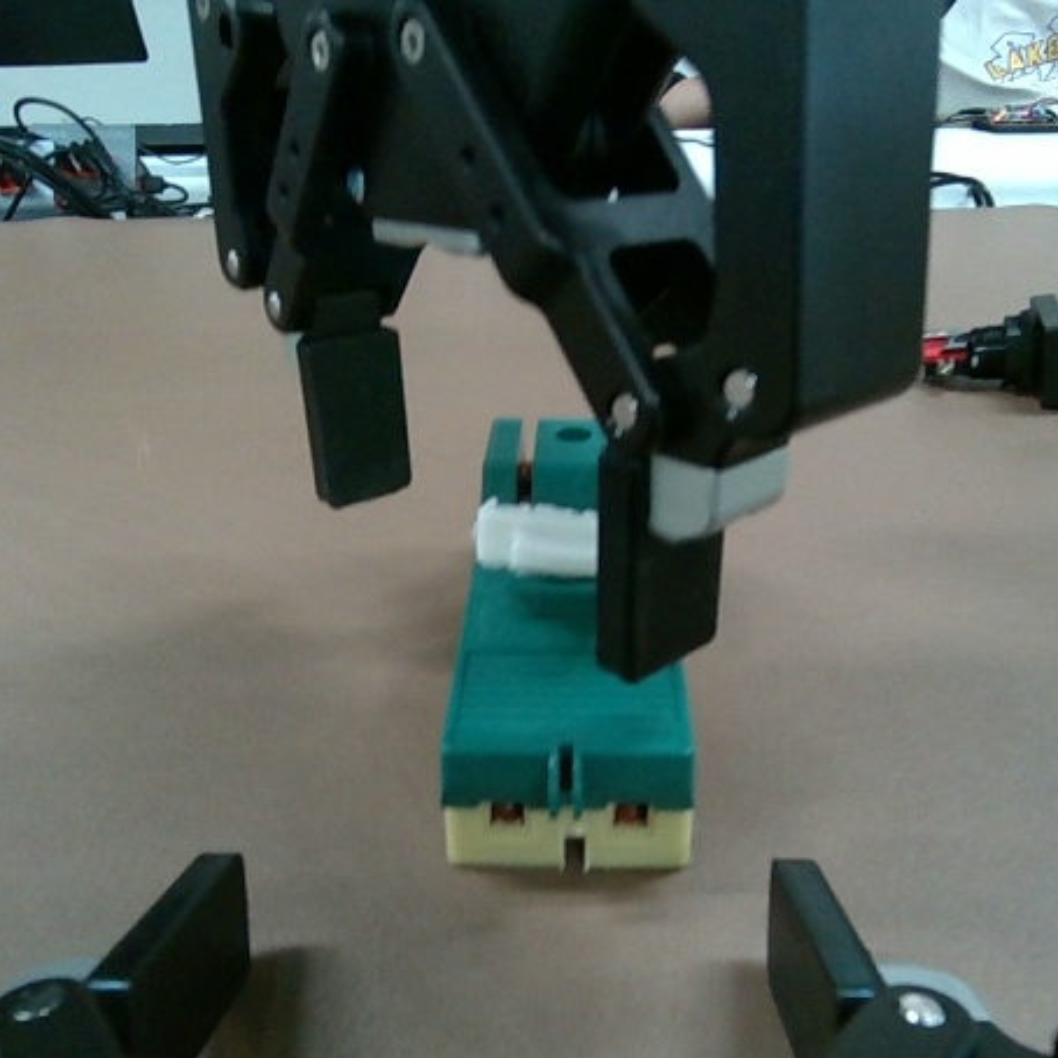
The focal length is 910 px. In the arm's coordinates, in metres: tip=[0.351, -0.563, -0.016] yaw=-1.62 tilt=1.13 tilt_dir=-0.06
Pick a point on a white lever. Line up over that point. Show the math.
White lever: pixel (534, 537)
Spot straight below the gripper: (507, 910)
Gap right in the picture ≈ 0.005 m
Gap up in the picture ≈ 0.041 m
Picture right, in the arm's axes = (cos(yaw), sin(yaw)) = (cos(-1.62), sin(-1.62)) = (-0.049, -0.999)
Picture up, in the arm's axes = (-sin(yaw), cos(yaw)) = (0.999, -0.049)
Move = gap right · picture right + gap up · picture up = 0.005 · (-0.049, -0.999) + 0.041 · (0.999, -0.049) = (0.041, -0.007) m
Goal = tip + move = (0.351, -0.563) + (0.041, -0.007) = (0.392, -0.570) m
Length of the move = √(0.041² + (-0.007)²) = 0.042 m
Lined up before moving (within 0.02 m)? 0.042 ≥ 0.02, so no
